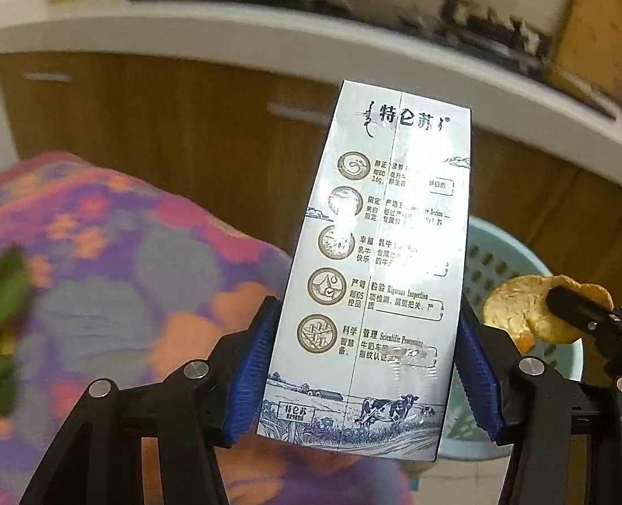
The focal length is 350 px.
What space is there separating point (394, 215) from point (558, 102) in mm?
328

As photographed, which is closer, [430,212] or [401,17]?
[430,212]

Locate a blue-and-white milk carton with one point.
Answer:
(383, 260)

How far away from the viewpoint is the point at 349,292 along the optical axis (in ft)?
0.33

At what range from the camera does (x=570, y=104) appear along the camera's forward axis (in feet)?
0.95

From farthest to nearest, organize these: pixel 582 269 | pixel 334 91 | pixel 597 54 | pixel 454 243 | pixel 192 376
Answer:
pixel 597 54, pixel 582 269, pixel 334 91, pixel 454 243, pixel 192 376

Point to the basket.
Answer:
[495,271]

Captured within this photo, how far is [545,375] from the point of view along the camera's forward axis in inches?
2.56

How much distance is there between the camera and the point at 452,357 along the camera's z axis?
94mm

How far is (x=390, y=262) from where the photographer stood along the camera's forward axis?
0.10m

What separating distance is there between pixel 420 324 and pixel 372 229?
0.03m

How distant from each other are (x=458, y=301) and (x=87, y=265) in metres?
0.22

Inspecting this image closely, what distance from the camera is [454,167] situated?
110mm

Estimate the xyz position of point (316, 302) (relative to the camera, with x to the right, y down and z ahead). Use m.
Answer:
(0.002, 0.014, 0.100)

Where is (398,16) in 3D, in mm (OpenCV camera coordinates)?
(104, -304, 361)

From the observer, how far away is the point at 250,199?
0.47 m

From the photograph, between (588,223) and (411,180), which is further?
(588,223)

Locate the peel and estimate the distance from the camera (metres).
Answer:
(529, 310), 0.171 metres

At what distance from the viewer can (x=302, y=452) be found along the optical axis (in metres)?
0.15

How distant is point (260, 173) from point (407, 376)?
1.232ft
